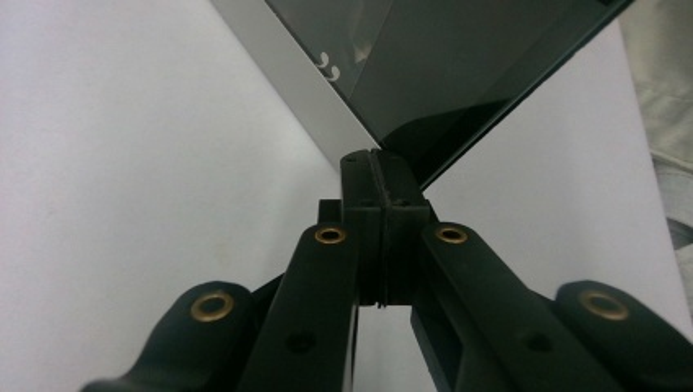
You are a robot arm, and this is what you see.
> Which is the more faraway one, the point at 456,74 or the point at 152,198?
point at 152,198
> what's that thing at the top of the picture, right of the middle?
it's a boxy object with a glossy dark face and a light grey side.
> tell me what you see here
a closed black gripper with brass-coloured rings at its joints is pointing at the corner of a dark, glossy, boxy object on a white surface.
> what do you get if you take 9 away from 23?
you get 14.
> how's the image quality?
a bit dim and soft
